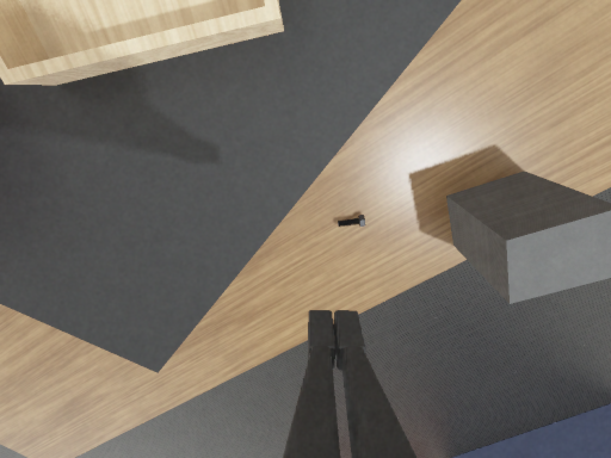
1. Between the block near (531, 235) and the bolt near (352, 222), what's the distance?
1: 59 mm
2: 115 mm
2
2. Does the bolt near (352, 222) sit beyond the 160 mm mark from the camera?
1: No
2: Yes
2
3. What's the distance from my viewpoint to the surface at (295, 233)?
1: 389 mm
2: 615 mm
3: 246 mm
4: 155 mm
3
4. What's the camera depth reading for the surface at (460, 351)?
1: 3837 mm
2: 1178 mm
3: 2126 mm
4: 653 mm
2
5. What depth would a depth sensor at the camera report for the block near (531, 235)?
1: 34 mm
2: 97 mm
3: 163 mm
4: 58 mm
3
